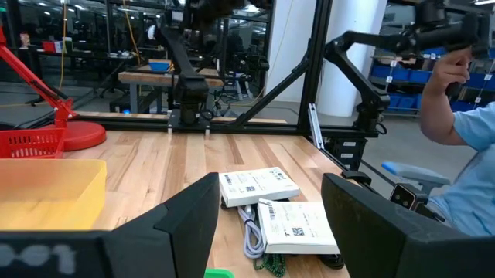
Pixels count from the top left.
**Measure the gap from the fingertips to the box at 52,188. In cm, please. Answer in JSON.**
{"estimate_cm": 41.4}

